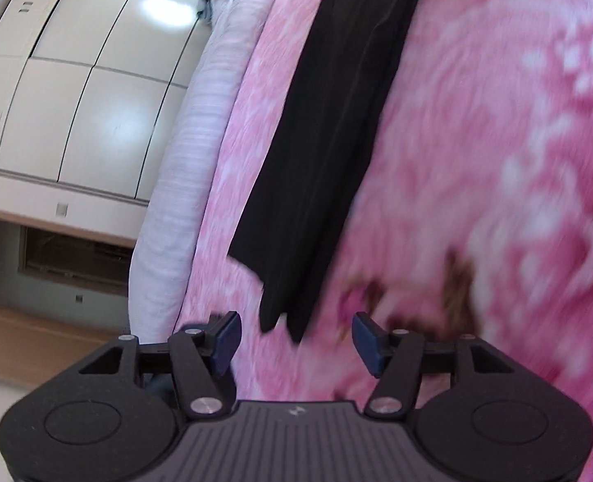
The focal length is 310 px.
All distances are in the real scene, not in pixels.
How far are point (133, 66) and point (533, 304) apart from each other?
2.266m

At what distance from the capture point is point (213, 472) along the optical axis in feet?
0.131

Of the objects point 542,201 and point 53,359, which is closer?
point 542,201

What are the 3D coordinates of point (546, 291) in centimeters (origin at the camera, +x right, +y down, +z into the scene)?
(9.0, 1.8, 8.2)

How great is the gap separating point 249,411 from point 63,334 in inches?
97.60

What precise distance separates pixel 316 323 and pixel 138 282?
2.198ft

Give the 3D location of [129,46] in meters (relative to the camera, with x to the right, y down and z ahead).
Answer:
(-1.135, -1.329, 1.539)

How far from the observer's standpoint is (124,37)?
59.06 inches

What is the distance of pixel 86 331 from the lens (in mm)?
1884

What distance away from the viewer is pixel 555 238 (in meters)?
0.081

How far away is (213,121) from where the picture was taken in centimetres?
69.7

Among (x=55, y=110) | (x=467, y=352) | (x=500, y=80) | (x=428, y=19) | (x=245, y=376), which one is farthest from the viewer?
(x=55, y=110)

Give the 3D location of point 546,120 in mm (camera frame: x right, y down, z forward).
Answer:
(103, -50, 86)

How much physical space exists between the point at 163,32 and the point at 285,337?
2.257m

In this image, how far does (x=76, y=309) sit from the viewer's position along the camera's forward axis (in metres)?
2.283

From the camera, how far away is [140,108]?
171.1 cm

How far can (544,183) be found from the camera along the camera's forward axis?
87mm

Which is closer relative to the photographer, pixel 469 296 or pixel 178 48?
pixel 469 296

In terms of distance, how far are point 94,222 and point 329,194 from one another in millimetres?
2051

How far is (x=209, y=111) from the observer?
690mm

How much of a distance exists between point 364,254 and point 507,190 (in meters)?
0.098

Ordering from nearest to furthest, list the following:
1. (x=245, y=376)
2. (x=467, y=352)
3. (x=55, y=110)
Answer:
1. (x=467, y=352)
2. (x=245, y=376)
3. (x=55, y=110)

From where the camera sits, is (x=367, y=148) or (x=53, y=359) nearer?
(x=367, y=148)
